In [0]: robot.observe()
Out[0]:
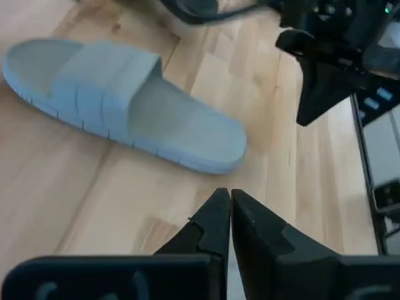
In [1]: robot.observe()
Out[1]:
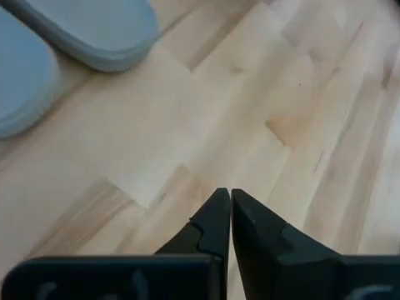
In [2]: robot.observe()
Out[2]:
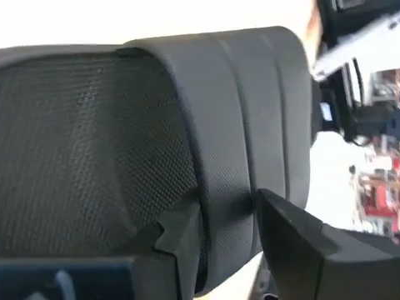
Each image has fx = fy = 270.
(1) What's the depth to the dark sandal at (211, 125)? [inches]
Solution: 4.0 inches
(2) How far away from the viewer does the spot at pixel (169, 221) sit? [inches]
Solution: 2.9 inches
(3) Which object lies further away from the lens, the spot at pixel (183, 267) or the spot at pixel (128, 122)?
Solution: the spot at pixel (128, 122)
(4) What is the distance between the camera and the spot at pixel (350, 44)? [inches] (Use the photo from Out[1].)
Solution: 15.3 inches
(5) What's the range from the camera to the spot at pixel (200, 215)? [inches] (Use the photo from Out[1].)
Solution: 3.1 inches
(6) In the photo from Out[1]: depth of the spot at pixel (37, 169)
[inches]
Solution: 7.3 inches
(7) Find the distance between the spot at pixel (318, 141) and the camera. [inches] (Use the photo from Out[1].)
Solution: 12.2 inches
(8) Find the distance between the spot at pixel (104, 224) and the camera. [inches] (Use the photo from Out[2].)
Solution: 4.1 inches
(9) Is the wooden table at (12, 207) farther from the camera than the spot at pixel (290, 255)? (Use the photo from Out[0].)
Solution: yes
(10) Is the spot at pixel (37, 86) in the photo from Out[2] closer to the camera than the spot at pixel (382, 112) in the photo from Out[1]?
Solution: yes
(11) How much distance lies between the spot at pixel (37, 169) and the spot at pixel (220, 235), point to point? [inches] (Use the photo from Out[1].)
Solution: 6.6 inches
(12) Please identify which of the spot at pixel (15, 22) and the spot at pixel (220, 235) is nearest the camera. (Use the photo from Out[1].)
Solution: the spot at pixel (220, 235)
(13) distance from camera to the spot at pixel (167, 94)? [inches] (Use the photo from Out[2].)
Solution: 4.5 inches
